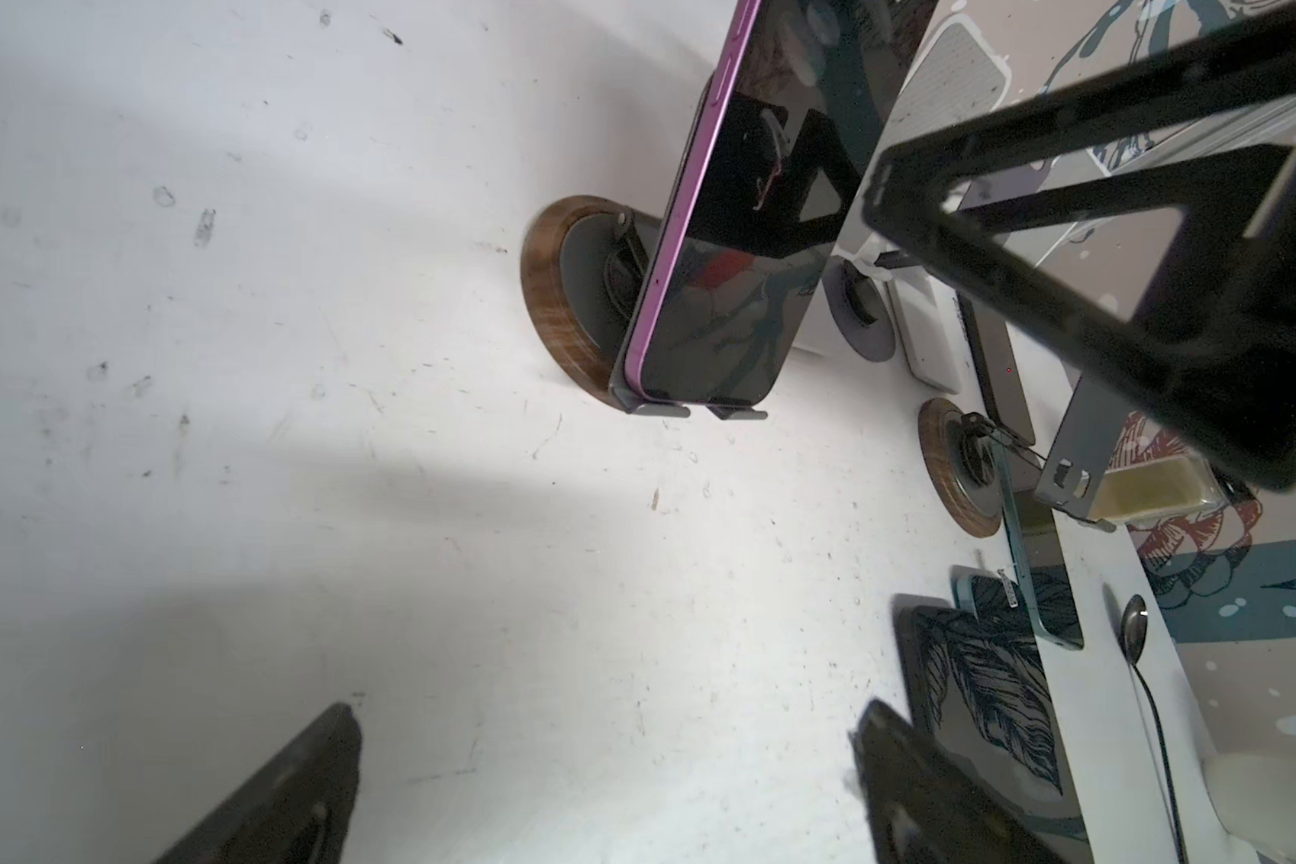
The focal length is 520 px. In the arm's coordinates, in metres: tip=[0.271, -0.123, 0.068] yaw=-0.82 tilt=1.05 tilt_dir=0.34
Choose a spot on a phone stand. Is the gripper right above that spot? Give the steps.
Phone stand: at (589, 240)
Spot straight below the gripper: (482, 714)
Error right in the image ≈ 0.021 m
Error up in the image ≈ 0.157 m
Image right, in the arm's axes = (cos(yaw), sin(yaw)) = (cos(-0.82), sin(-0.82)) = (0.682, -0.731)
Image up, in the arm's axes = (-sin(yaw), cos(yaw)) = (0.731, 0.682)
Move = error right × image right + error up × image up = 0.021 × (0.682, -0.731) + 0.157 × (0.731, 0.682) = (0.129, 0.092) m
Goal = tip + move = (0.271, -0.123) + (0.129, 0.092) = (0.400, -0.031) m
Distance to move = √(0.129² + 0.092²) = 0.158 m
Lined up (within 0.02 m)? 0.158 ≥ 0.02, so no
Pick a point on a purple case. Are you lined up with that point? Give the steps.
Purple case: at (707, 128)
Spot straight below the gripper: (482, 714)
Error right in the image ≈ 0.012 m
Error up in the image ≈ 0.131 m
Image right, in the arm's axes = (cos(yaw), sin(yaw)) = (cos(-0.82), sin(-0.82)) = (0.682, -0.731)
Image up, in the arm's axes = (-sin(yaw), cos(yaw)) = (0.731, 0.682)
Move = error right × image right + error up × image up = 0.012 × (0.682, -0.731) + 0.131 × (0.731, 0.682) = (0.104, 0.081) m
Goal = tip + move = (0.271, -0.123) + (0.104, 0.081) = (0.375, -0.042) m
Distance to move = √(0.104² + 0.081²) = 0.132 m
Lined up (within 0.02 m)? 0.132 ≥ 0.02, so no
